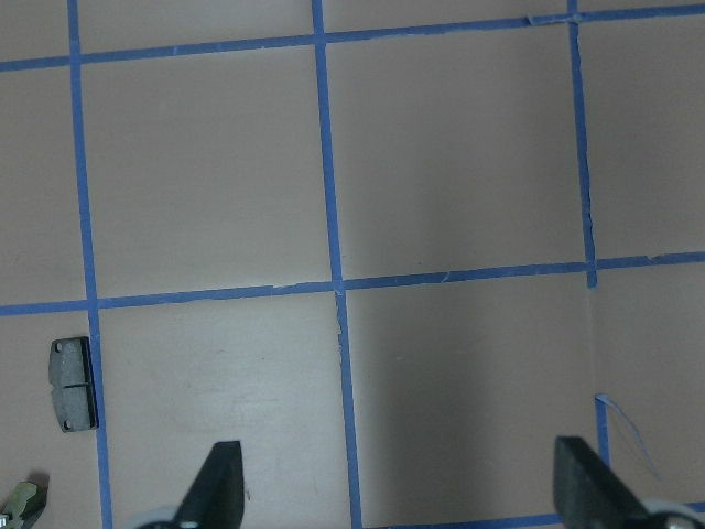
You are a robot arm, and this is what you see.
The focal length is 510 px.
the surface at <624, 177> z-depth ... 49 cm
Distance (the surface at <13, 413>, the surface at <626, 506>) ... 56 cm
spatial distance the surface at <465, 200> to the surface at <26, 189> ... 43 cm
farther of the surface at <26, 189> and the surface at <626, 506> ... the surface at <26, 189>
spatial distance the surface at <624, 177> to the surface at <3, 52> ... 61 cm
